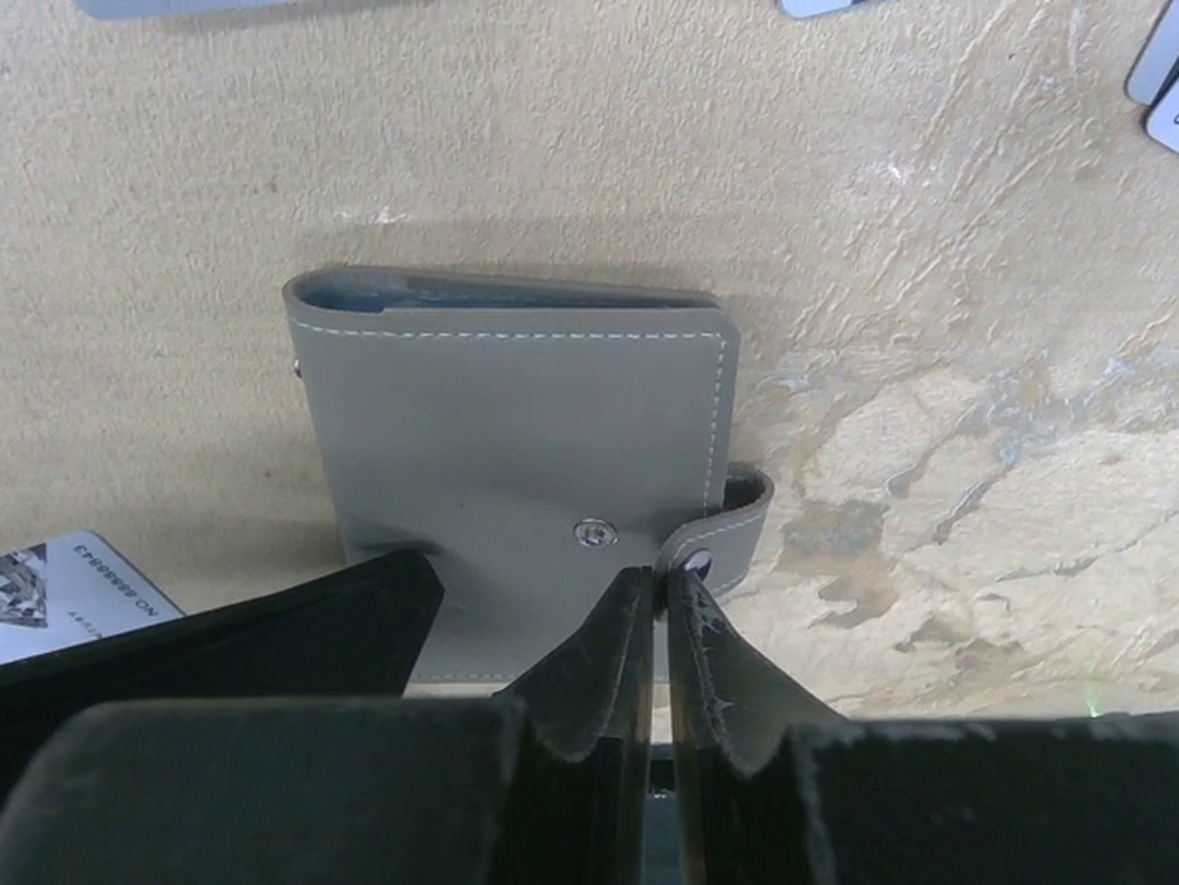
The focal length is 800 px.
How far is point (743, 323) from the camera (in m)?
0.155
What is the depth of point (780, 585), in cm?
20.3
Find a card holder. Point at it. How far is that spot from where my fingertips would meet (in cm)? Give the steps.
Where the fingertips would meet: pixel (662, 596), depth ~ 14.8 cm
Card holder: pixel (518, 401), depth ~ 14.0 cm
Forward = object depth - fingertip depth = 14.0 - 14.8 = -0.8 cm
Right of the fingertips ~ -2.5 cm
Down from the fingertips ~ -3.5 cm
Distance = sqrt(forward**2 + right**2 + down**2) = sqrt((-0.8)**2 + (-2.5)**2 + (-3.5)**2) = 4.4 cm
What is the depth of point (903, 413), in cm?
17.3
